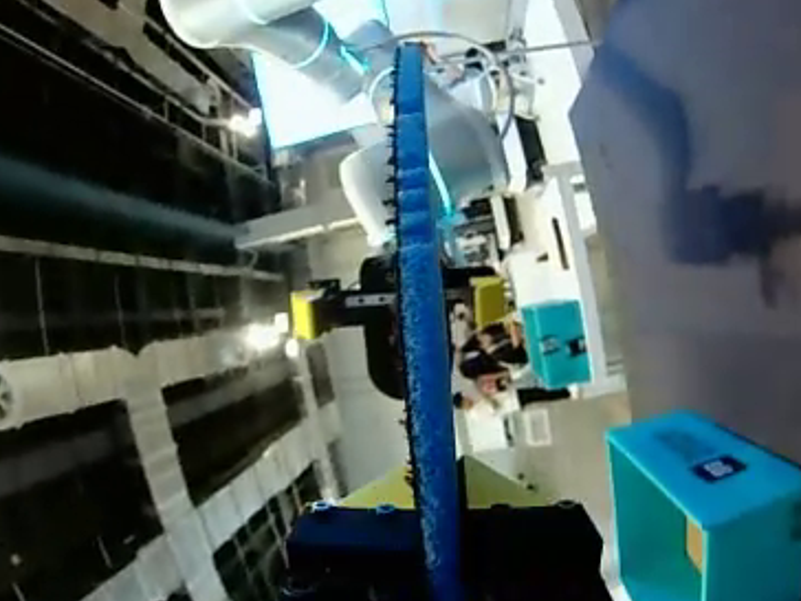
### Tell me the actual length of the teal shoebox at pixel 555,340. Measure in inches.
Around 11.6 inches.

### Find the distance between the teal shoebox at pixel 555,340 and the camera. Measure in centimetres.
Around 154.3 centimetres.

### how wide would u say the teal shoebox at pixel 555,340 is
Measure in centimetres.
Around 19.0 centimetres.

